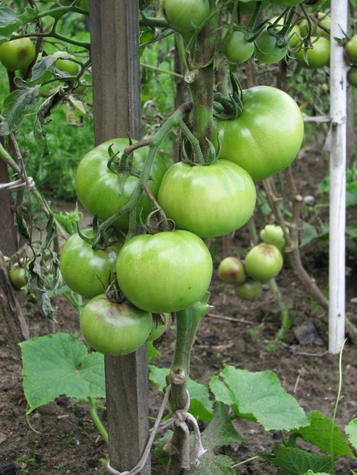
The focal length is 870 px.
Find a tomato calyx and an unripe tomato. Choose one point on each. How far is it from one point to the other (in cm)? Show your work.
Tomato calyx: at (229, 102), depth: about 61.6 cm
Unripe tomato: at (207, 197), depth: about 57.0 cm
Difference in the image plane: about 7.2 cm
Depth difference = 61.6 - 57.0 = 4.6 cm
Straight-line distance = sqrt(difference in the image plane^2 + depth difference^2) = sqrt(7.2^2 + 4.6^2) = 8.5 cm
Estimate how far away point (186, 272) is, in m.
0.562
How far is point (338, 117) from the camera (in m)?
1.055
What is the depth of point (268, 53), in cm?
61.0
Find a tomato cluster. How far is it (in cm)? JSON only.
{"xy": [255, 264], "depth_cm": 113.1}
